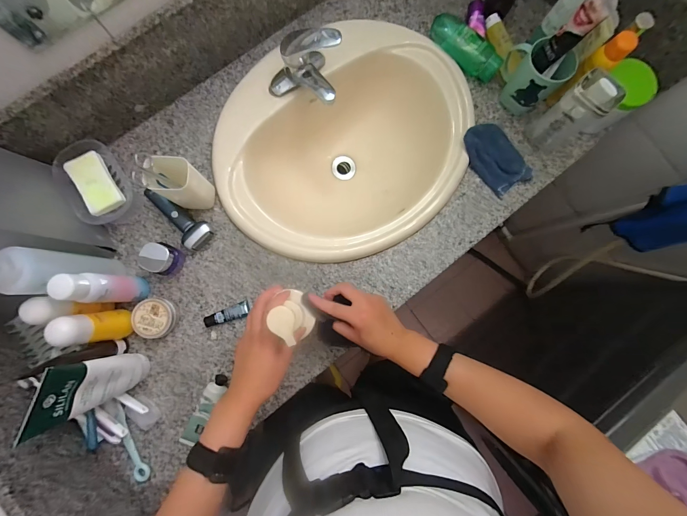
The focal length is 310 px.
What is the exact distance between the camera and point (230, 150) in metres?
0.599

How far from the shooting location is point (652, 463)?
53.5 centimetres

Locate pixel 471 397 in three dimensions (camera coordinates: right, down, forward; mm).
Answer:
(162, 177, 397)

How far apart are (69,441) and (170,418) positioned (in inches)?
5.69

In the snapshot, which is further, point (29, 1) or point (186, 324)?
point (186, 324)

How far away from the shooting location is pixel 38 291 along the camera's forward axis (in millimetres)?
416

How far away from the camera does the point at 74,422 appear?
0.520 m

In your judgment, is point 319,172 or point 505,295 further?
point 505,295

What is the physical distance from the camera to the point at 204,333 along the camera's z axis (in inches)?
22.53

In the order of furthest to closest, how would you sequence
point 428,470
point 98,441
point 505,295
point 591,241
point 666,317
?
point 505,295
point 591,241
point 666,317
point 98,441
point 428,470

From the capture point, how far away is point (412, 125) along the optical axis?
0.685 m

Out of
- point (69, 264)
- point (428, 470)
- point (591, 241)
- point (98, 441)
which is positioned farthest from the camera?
point (591, 241)

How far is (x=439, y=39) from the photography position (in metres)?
0.633

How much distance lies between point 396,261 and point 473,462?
0.330 meters

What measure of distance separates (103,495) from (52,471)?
86 mm

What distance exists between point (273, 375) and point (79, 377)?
260mm

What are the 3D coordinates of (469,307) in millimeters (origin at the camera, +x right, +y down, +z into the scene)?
(552, 219, 1375)

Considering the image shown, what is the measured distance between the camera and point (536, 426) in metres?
0.346

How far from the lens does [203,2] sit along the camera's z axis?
0.499 m

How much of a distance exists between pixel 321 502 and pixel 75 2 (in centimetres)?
67.2

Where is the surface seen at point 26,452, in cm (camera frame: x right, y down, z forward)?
(-45.0, 27.5, 44.5)

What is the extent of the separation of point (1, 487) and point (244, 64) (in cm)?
75.7

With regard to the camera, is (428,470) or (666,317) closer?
(428,470)
